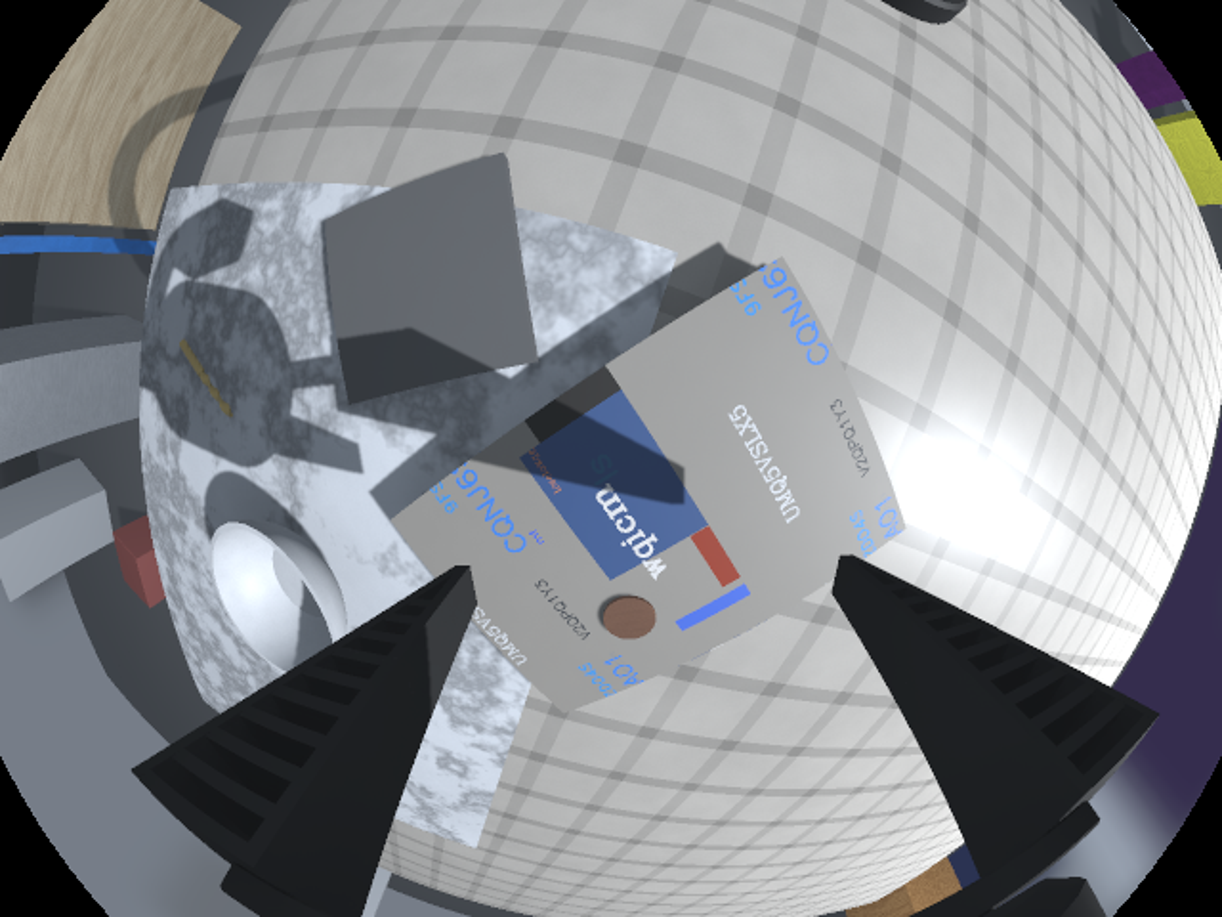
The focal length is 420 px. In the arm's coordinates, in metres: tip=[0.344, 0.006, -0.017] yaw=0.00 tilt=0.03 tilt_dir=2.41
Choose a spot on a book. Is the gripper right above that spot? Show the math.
Book: pixel (667, 495)
Spot straight below the gripper: (653, 526)
Error right in the picture ≈ 0.005 m
Error up in the picture ≈ 0.012 m
Picture right, in the arm's axes = (cos(yaw), sin(yaw)) = (cos(0.00), sin(0.00)) = (1.000, 0.000)
Picture up, in the arm's axes = (-sin(yaw), cos(yaw)) = (0.000, 1.000)
Move = error right × picture right + error up × picture up = 0.005 × (1.000, 0.000) + 0.012 × (0.000, 1.000) = (0.005, 0.012) m
Goal = tip + move = (0.344, 0.006) + (0.005, 0.012) = (0.349, 0.018) m
Length of the move = √(0.005² + 0.012²) = 0.013 m
Lined up (within 0.02 m)? 0.013 < 0.02, so yes
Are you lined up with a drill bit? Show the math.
Drill bit: pixel (205, 377)
Spot straight below the gripper: (653, 526)
Error right in the picture ≈ -0.240 m
Error up in the picture ≈ 0.070 m
Picture right, in the arm's axes = (cos(yaw), sin(yaw)) = (cos(0.00), sin(0.00)) = (1.000, 0.000)
Picture up, in the arm's axes = (-sin(yaw), cos(yaw)) = (0.000, 1.000)
Move = error right × picture right + error up × picture up = -0.240 × (1.000, 0.000) + 0.070 × (0.000, 1.000) = (-0.240, 0.070) m
Goal = tip + move = (0.344, 0.006) + (-0.240, 0.070) = (0.104, 0.076) m
Length of the move = √((-0.240)² + 0.070²) = 0.250 m
Lined up (within 0.02 m)? 0.250 ≥ 0.02, so no
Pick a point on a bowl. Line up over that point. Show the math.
Bowl: pixel (275, 591)
Spot straight below the gripper: (653, 526)
Error right in the picture ≈ -0.210 m
Error up in the picture ≈ -0.055 m
Picture right, in the arm's axes = (cos(yaw), sin(yaw)) = (cos(0.00), sin(0.00)) = (1.000, 0.000)
Picture up, in the arm's axes = (-sin(yaw), cos(yaw)) = (0.000, 1.000)
Move = error right × picture right + error up × picture up = -0.210 × (1.000, 0.000) + (-0.055) × (0.000, 1.000) = (-0.210, -0.055) m
Goal = tip + move = (0.344, 0.006) + (-0.210, -0.055) = (0.134, -0.049) m
Length of the move = √((-0.210)² + (-0.055)²) = 0.217 m
Lined up already (within 0.02 m)? 0.217 ≥ 0.02, so no
